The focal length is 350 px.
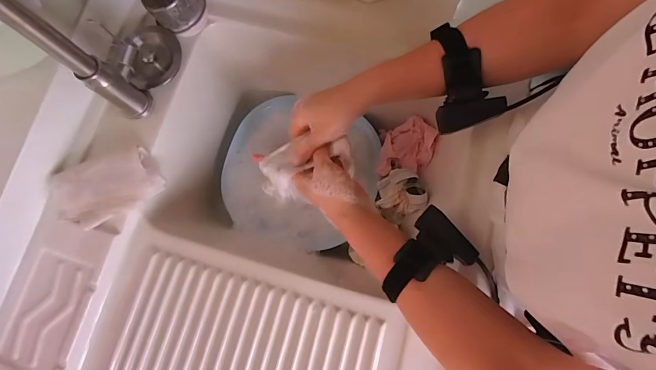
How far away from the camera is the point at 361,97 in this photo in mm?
401

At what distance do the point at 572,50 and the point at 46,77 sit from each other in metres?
0.575

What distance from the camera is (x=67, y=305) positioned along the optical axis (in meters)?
0.414

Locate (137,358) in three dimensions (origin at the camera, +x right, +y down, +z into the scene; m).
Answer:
(-0.222, 0.203, 0.415)

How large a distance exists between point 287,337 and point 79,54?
0.371 m

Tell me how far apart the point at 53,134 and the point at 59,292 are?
0.613 feet

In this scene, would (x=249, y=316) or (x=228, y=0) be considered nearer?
(x=249, y=316)

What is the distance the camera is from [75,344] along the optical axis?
0.407 meters

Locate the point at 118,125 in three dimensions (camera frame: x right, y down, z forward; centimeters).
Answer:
(-27.1, -7.6, 45.9)

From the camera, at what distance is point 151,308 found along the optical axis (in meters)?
0.425

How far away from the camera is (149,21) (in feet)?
1.548

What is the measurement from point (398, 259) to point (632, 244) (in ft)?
0.639

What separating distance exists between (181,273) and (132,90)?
0.227 m

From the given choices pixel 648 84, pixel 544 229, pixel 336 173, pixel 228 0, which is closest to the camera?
pixel 648 84

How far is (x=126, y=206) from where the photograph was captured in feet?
1.410

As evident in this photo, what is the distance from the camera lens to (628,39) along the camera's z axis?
20.5 cm

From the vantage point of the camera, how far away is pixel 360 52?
0.474 metres

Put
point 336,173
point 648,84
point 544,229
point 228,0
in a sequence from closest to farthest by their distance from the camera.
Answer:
point 648,84 → point 544,229 → point 336,173 → point 228,0

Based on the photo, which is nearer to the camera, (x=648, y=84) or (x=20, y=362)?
(x=648, y=84)

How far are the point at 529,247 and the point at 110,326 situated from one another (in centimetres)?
44.7

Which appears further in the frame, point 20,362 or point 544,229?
point 20,362

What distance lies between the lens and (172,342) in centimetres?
41.8

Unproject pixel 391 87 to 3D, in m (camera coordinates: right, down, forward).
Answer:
(0.070, -0.107, 0.392)
